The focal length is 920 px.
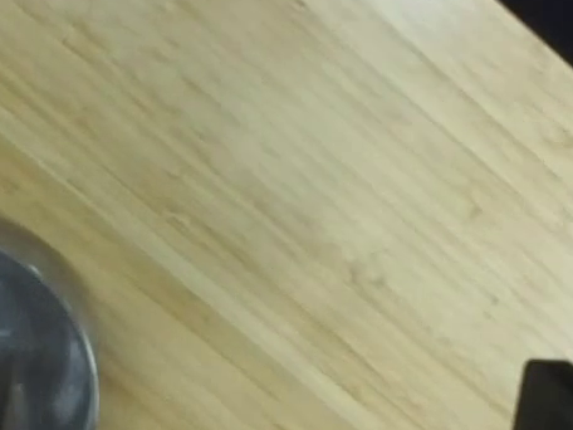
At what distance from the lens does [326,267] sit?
37.6cm

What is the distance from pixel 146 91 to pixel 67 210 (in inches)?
2.25

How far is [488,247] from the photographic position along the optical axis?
0.379 metres

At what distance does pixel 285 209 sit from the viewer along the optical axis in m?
0.369

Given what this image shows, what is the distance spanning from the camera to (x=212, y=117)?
0.358m

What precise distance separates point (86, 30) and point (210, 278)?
0.357 ft

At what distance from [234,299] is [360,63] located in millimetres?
103

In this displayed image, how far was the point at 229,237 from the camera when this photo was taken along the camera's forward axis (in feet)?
1.213

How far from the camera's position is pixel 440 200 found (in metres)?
0.373

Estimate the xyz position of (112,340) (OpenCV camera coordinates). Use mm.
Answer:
(-72, 52, 376)

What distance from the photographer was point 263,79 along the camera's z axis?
1.168 ft

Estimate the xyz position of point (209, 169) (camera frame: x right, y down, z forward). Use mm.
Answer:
(-30, -18, 362)

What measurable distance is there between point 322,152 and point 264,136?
0.023 meters

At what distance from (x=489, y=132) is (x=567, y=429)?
227 millimetres

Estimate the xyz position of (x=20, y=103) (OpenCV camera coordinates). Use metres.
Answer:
(-0.102, -0.044, 0.349)

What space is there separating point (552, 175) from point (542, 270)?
3.7 centimetres

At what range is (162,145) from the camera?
35.9 cm

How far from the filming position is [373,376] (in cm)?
38.8
